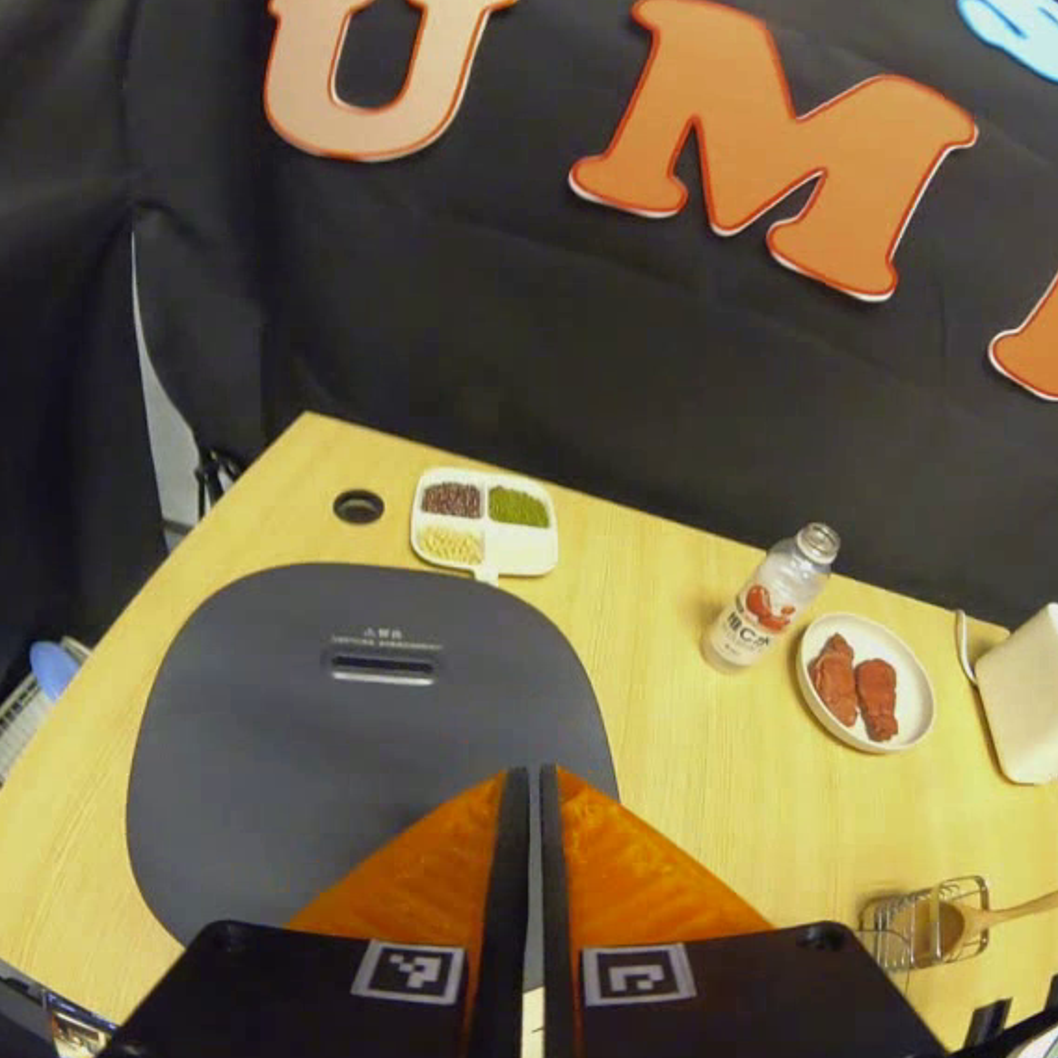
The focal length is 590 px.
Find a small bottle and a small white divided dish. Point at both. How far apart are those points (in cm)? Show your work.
Small bottle: at (780, 592), depth ≈ 48.8 cm
Small white divided dish: at (515, 545), depth ≈ 64.8 cm
Difference in the image plane ≈ 23.9 cm
Depth difference = 64.8 − 48.8 = 16.0 cm
Total distance = √(difference in the image plane² + depth difference²) = √(23.9² + 16.0²) = 28.8 cm
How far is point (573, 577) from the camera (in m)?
0.633
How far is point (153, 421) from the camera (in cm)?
96.9
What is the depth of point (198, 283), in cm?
75.8
